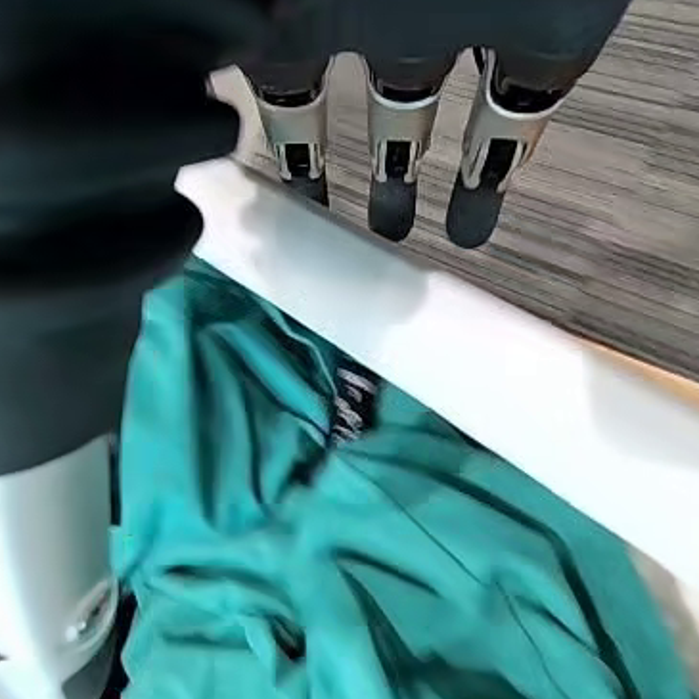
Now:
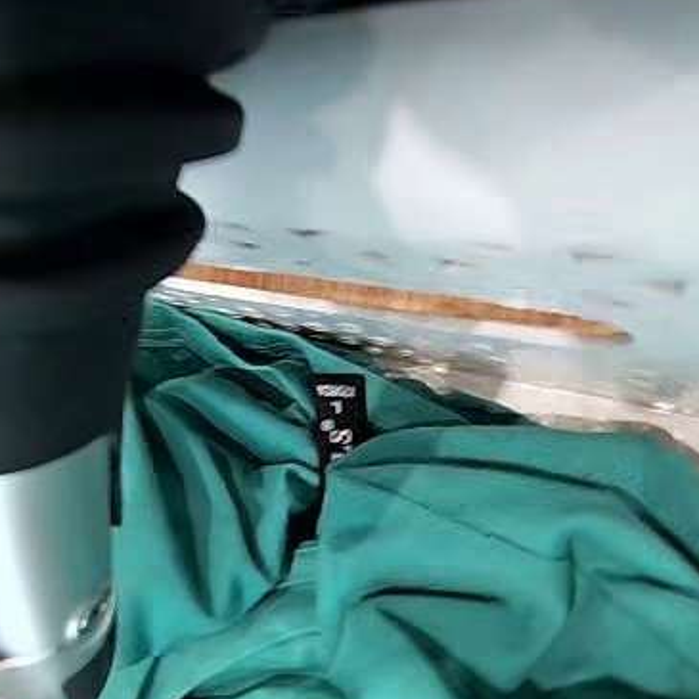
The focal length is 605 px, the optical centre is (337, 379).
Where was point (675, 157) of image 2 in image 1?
[500, 410]
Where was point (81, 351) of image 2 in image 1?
on the gripper
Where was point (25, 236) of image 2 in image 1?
on the gripper
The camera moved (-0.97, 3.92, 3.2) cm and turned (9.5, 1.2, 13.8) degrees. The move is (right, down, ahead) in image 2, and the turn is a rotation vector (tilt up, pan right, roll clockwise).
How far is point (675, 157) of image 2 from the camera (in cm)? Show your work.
In image 1: (500, 410)
Lens distortion: small
Corrected for the turn = (500, 410) rotated by (-9.5, -1.2, -13.8) degrees = (504, 472)
Disparity in y = 472 − 157 = 315 px
Pixels from centre = 472 − 379 = 93 px
Depth = (focal length × move down − pixels from centre × move ahead) ÷ disparity = (605 × 3.92 − 93 × 3.2) ÷ 315 = (2371.6 − 297.6) ÷ 315 = 2074 ÷ 315 = 6.6 cm
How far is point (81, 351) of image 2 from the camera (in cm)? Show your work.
In image 1: it moves with the camera, so can't triangulate
Depth by eye ≈ 7.2 cm
